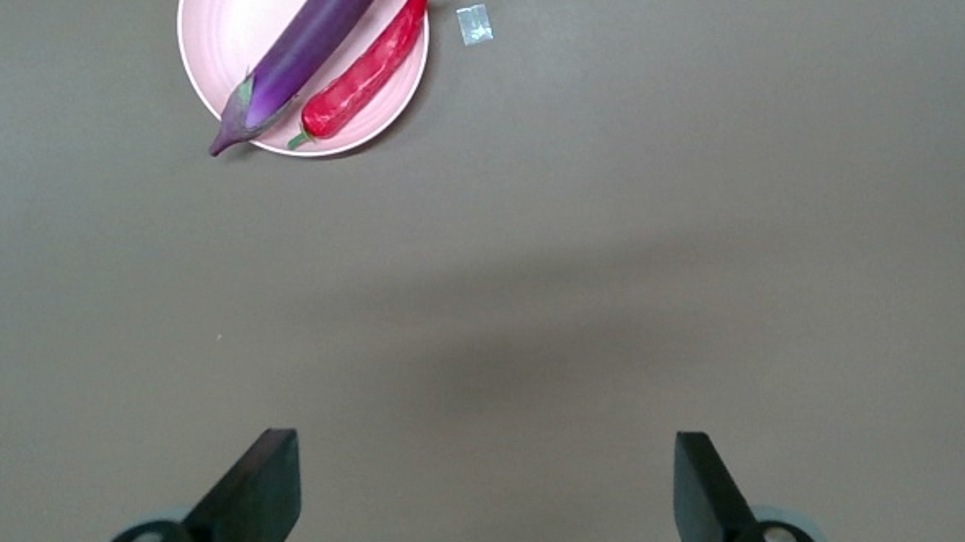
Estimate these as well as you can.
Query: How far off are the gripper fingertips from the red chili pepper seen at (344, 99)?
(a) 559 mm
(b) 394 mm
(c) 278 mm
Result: (b) 394 mm
